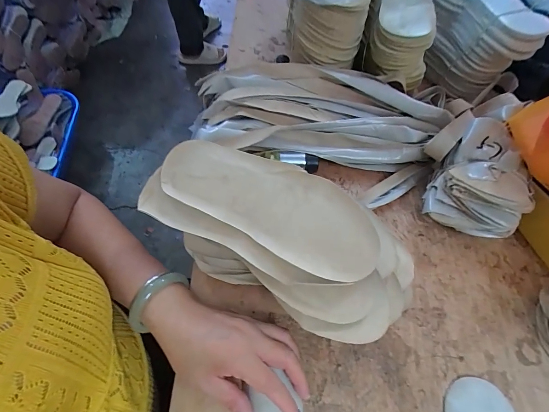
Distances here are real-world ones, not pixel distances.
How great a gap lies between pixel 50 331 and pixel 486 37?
0.65 m

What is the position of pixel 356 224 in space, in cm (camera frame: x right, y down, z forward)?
(8.4, 1.9, 29.1)

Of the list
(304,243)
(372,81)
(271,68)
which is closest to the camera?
(304,243)

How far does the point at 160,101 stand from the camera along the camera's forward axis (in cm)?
148.0

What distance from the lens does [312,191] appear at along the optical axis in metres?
0.29

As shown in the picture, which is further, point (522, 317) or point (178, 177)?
point (522, 317)

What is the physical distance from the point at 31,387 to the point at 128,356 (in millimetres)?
140

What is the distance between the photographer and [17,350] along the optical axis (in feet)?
0.58

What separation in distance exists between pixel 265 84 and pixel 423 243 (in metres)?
0.34

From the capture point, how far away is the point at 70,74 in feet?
4.76

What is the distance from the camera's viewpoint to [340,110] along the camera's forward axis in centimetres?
43.7

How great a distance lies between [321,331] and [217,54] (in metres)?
1.85

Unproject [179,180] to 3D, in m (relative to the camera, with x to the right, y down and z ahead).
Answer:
(-0.105, -0.028, 0.313)

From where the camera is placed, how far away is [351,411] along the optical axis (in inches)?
11.36

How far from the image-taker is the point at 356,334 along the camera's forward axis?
0.26 meters

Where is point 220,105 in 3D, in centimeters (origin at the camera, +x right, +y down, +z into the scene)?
(-8.3, -15.7, 44.2)

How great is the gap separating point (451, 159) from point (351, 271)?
0.810 ft

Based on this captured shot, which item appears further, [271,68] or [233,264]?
[271,68]

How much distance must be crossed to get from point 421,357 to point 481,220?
182 mm

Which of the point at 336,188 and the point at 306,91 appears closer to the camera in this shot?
the point at 336,188

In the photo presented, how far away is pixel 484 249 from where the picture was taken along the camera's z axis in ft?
1.28

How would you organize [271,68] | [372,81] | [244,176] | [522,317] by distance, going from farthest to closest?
[271,68]
[372,81]
[522,317]
[244,176]

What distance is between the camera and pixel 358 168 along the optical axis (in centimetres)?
43.1
